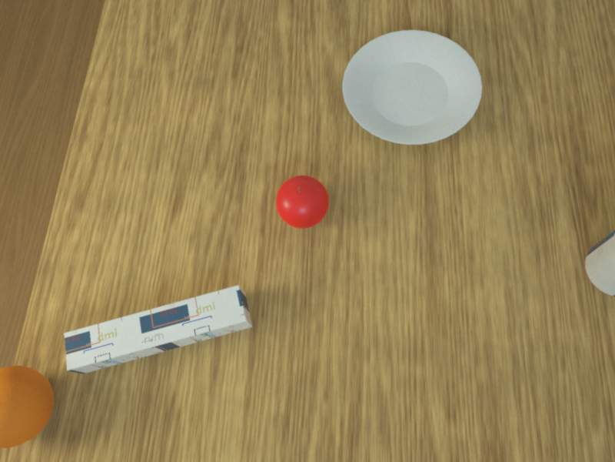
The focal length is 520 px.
which is deeper the box seen at x=157, y=330 or the plate seen at x=412, y=87
Reply in plain English.
In terms of distance to the camera, between the box seen at x=157, y=330 and the plate seen at x=412, y=87 the larger belongs to the plate.
Next: the spot at x=398, y=252 or the spot at x=11, y=292, which is closer to the camera? Reply in plain English.
Out of the spot at x=398, y=252 and the spot at x=11, y=292, closest to the camera is the spot at x=398, y=252.
Which one is closer to the lens, the spot at x=76, y=458 or the spot at x=533, y=38, in this image? Reply in plain English.
Of the spot at x=76, y=458 and the spot at x=533, y=38, the shallower in depth is the spot at x=76, y=458.
